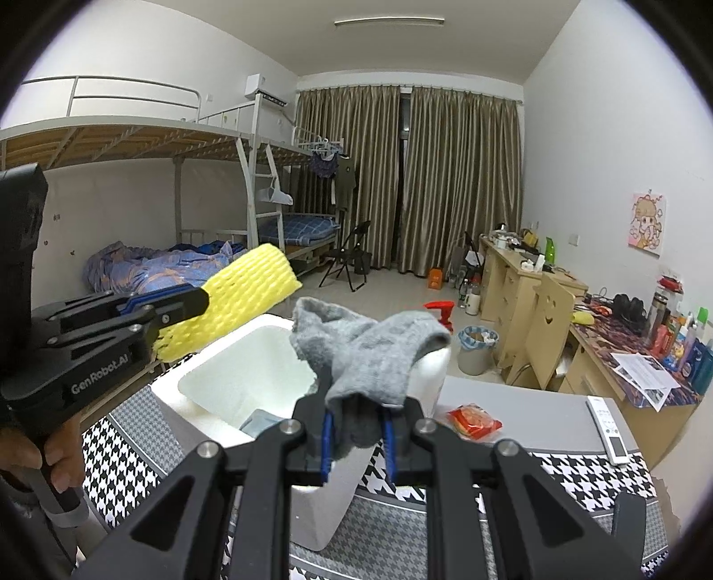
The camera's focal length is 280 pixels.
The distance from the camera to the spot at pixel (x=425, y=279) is 3.63 m.
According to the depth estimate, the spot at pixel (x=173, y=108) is 1.58 m from the camera.
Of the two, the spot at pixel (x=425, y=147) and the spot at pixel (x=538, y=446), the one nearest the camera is the spot at pixel (x=538, y=446).
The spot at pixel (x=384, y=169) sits 3.38 m from the camera.
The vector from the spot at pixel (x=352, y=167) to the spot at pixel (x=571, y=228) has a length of 2.79 m.
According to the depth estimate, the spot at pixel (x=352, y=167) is 3.38 m from the camera.
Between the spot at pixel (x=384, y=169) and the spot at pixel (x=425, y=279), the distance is 1.60 m.
